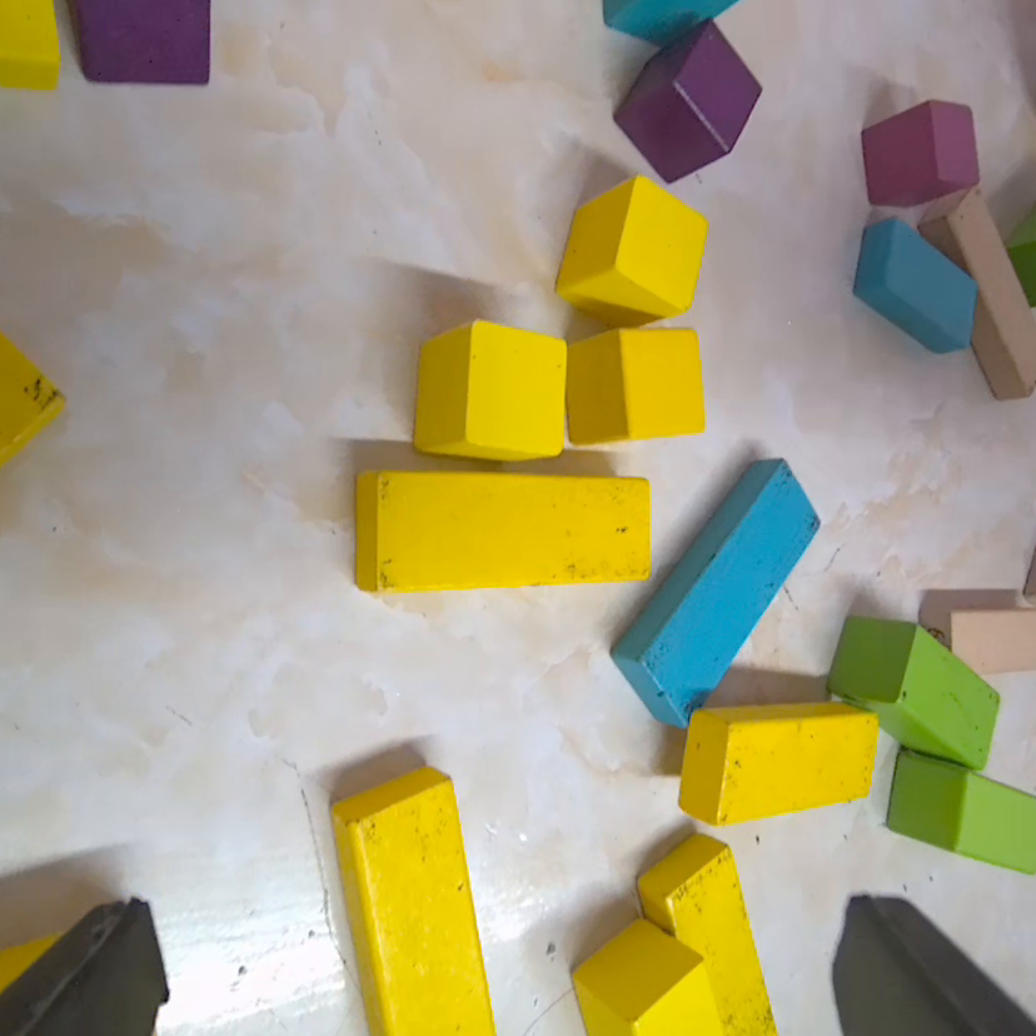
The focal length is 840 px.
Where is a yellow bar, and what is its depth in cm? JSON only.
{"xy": [394, 826], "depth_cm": 20.9}
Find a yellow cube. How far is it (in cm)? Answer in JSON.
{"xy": [636, 247], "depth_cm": 24.1}
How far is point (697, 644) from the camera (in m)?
0.265
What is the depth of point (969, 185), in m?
0.339
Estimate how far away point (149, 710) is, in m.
0.195
